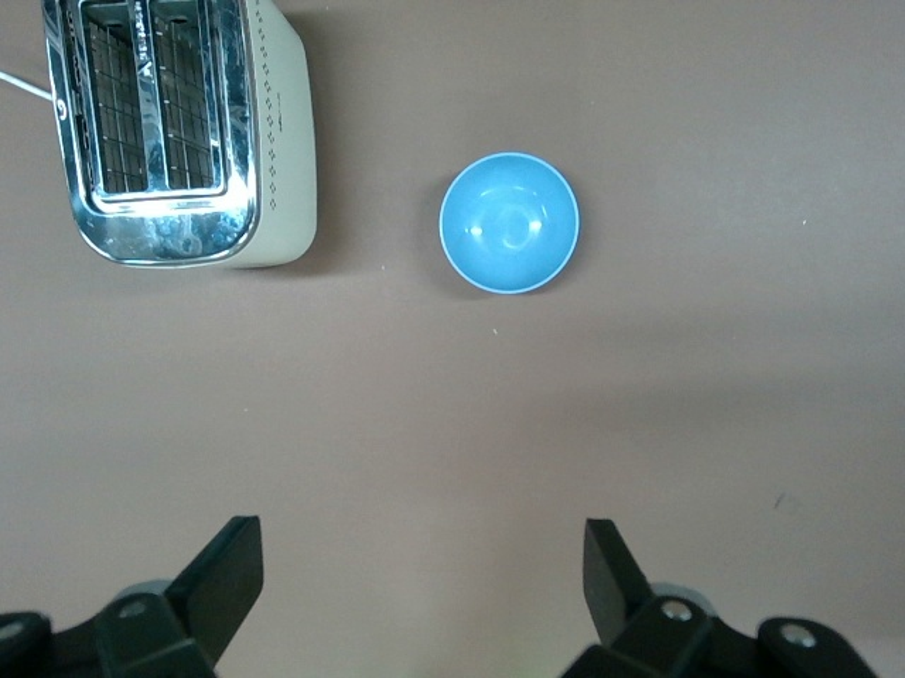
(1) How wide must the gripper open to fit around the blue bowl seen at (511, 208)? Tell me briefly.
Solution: Maybe 13.7 cm.
